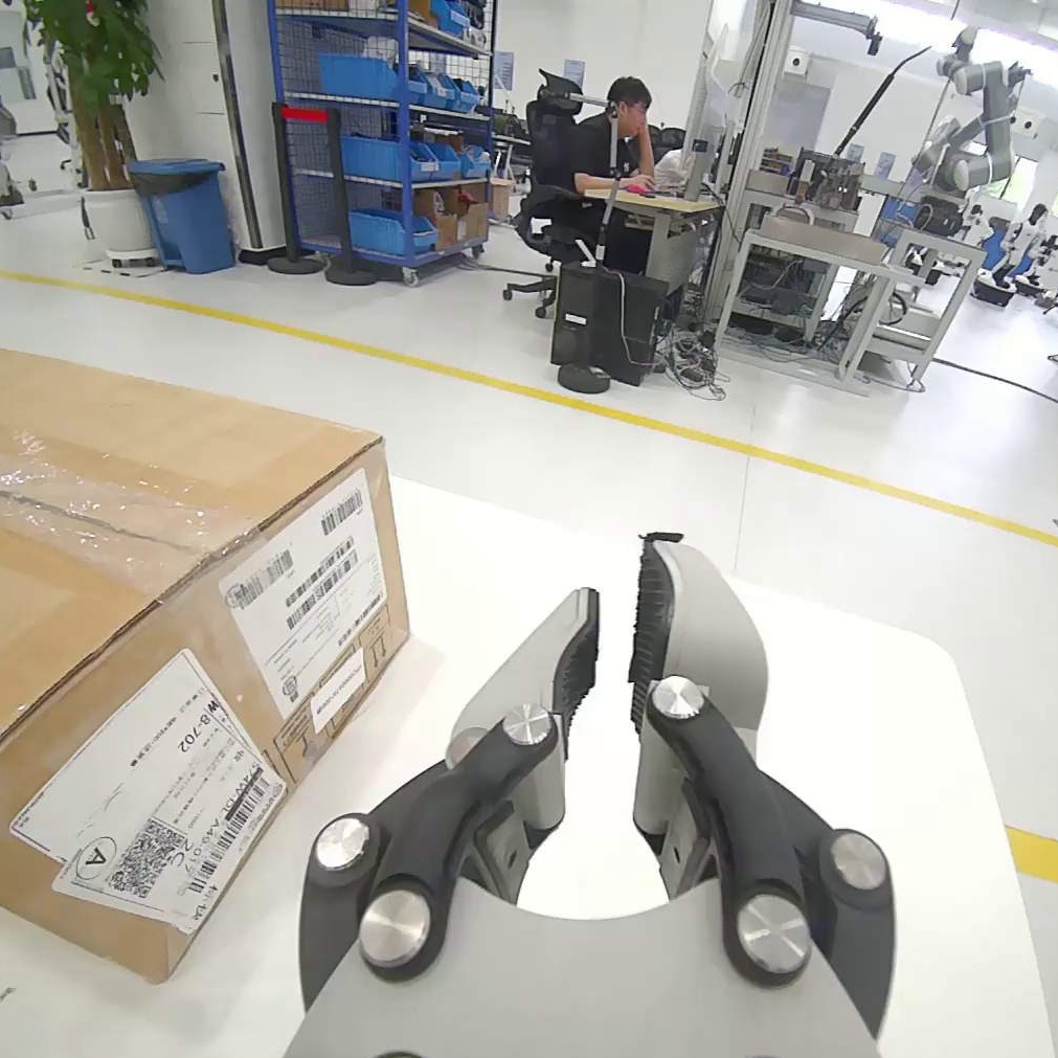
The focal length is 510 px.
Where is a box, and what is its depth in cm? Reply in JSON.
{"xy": [169, 581], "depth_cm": 18.6}
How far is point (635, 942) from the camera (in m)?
0.059
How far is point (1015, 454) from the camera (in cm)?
235.8
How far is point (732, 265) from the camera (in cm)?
308.2
